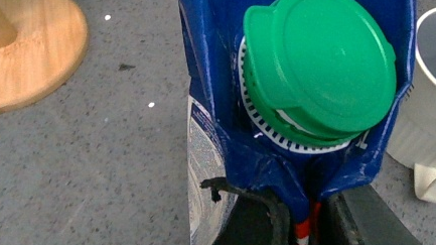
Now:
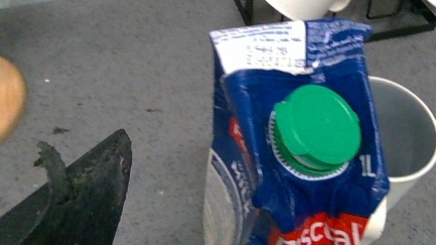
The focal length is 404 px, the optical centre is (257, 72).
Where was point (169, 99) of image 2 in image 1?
hidden
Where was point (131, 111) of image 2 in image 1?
hidden
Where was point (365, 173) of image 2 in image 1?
moved
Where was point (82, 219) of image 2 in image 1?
on the gripper
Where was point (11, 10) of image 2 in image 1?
out of view
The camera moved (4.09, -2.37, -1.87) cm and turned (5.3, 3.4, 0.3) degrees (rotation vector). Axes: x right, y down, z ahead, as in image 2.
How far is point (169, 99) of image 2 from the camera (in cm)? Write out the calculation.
In image 1: hidden, so can't triangulate
Depth ≈ 38.0 cm
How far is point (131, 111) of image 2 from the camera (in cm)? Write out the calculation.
In image 1: hidden, so can't triangulate
Depth ≈ 36.5 cm
